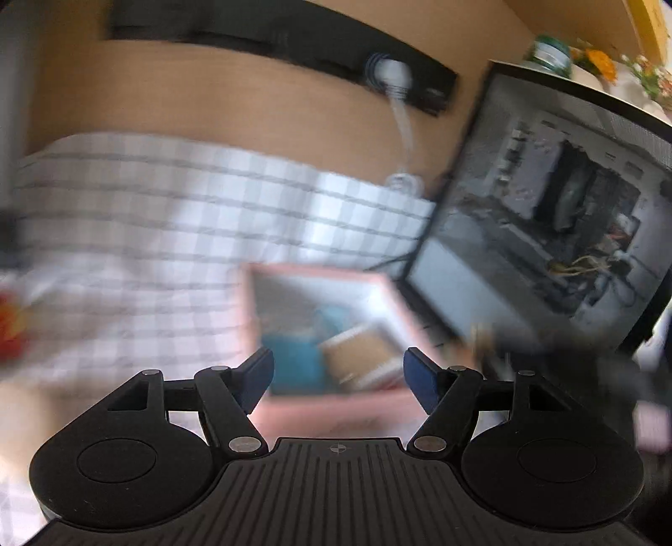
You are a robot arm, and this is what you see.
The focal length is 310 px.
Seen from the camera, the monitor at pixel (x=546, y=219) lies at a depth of 295 millimetres.
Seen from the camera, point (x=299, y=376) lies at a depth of 274 millimetres.
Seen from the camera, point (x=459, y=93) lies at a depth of 421 millimetres.
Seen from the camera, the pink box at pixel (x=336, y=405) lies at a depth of 234 millimetres.
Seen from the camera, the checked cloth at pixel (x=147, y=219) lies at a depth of 311 millimetres.
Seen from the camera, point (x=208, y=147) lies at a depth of 326 millimetres.
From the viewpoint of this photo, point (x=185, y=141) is 311 millimetres away.
